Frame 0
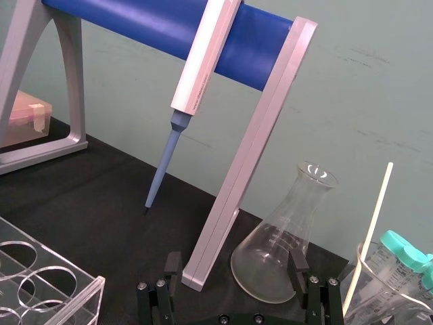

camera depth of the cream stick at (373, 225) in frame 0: 28 cm
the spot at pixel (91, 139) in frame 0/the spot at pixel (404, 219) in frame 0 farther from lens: the spot at pixel (404, 219) in frame 0
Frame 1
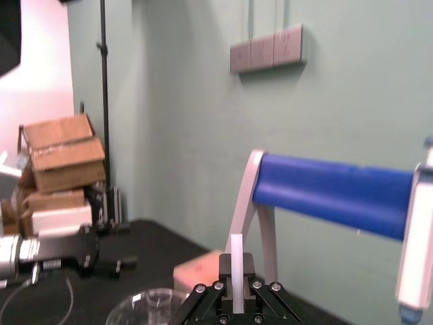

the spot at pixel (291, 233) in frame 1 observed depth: 81 cm
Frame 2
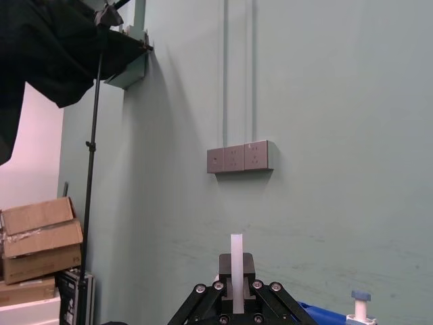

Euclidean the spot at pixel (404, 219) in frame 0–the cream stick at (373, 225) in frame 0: 42 cm
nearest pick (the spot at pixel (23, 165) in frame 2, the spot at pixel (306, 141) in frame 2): the spot at pixel (306, 141) in frame 2
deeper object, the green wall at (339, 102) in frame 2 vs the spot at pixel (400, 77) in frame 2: the green wall at (339, 102) in frame 2
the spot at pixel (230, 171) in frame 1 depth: 99 cm
